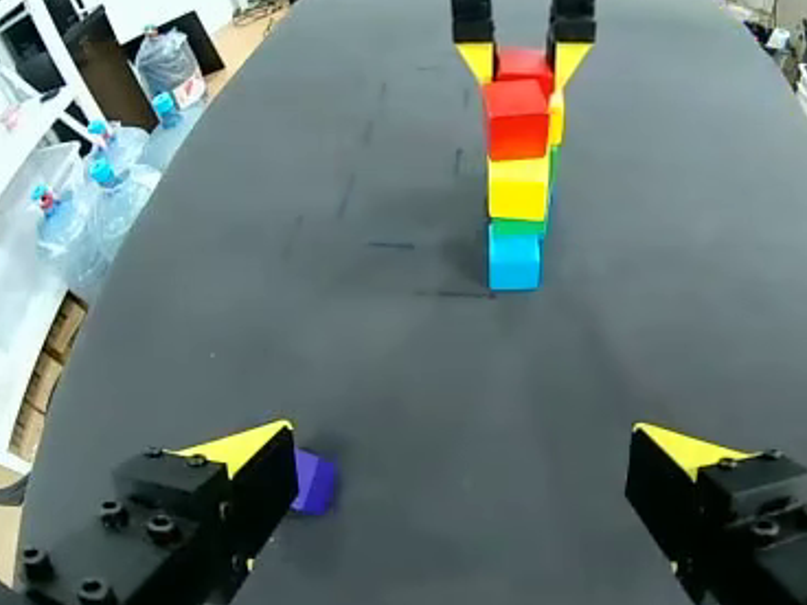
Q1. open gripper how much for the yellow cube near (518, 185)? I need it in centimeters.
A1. I'd estimate 2.9 cm.

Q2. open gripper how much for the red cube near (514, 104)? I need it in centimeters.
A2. I'd estimate 2.9 cm.

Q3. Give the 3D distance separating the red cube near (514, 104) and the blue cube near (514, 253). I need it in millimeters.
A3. Around 92 mm.

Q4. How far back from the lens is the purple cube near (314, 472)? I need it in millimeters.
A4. I'd say 204 mm.

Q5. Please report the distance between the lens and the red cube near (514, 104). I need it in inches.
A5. The red cube near (514, 104) sits about 8.5 in away.

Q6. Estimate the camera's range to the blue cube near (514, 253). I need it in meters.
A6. About 0.272 m.

